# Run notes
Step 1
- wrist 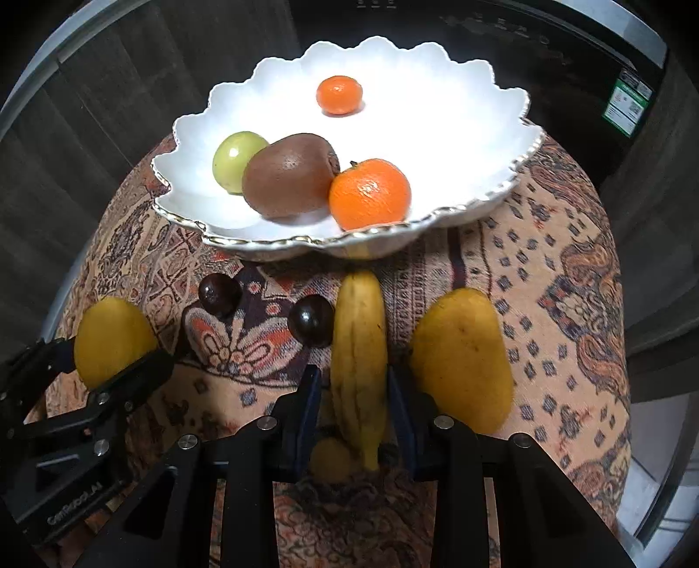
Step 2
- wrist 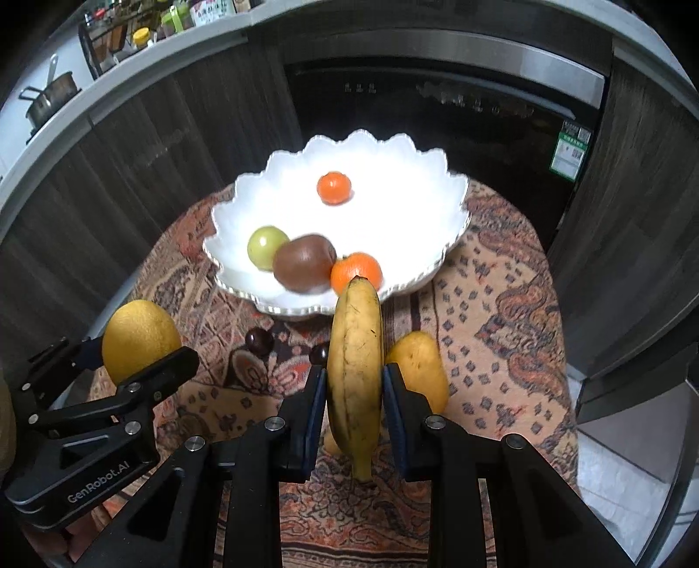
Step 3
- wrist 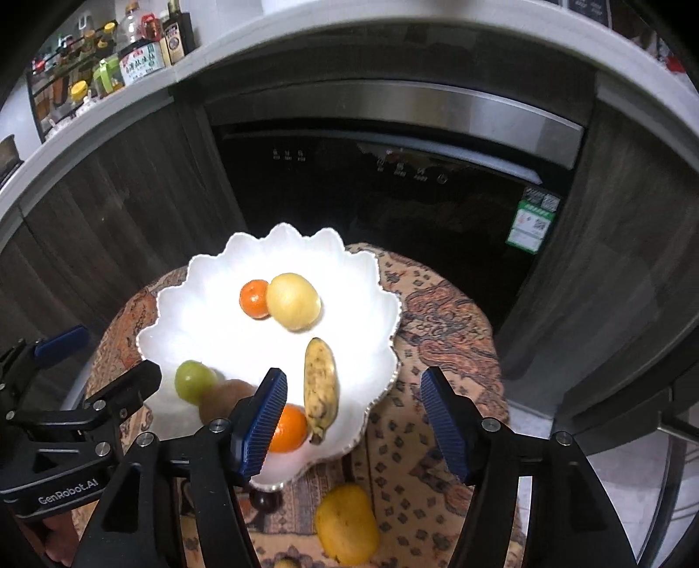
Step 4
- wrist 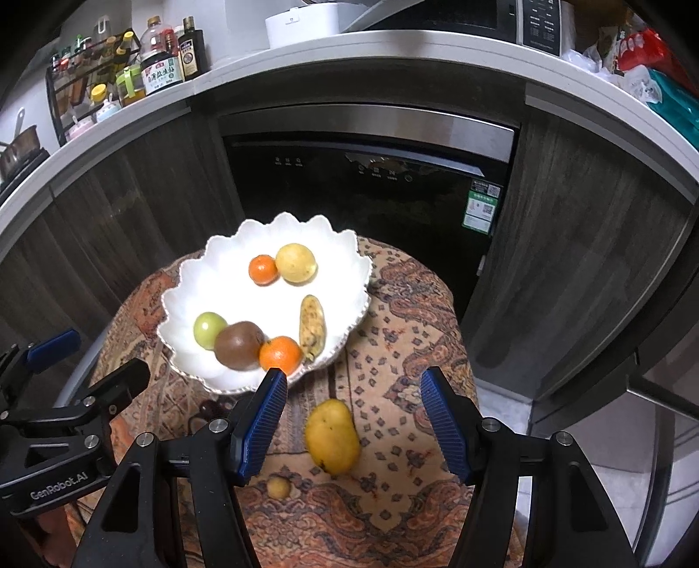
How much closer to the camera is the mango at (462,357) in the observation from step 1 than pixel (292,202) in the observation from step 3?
36.2 centimeters
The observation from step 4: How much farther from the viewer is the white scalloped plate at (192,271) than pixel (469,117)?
8.5 centimeters
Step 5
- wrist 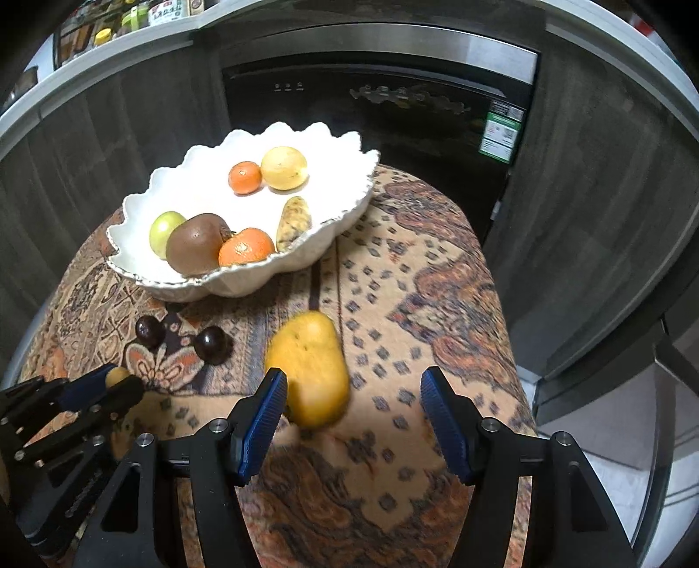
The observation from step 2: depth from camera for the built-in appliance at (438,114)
34.4 centimeters
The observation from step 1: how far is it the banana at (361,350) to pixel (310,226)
9.2 centimeters
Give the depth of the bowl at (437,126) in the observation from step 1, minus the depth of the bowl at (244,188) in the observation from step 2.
-12.3 centimeters
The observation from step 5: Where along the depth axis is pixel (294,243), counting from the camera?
16.4 centimeters
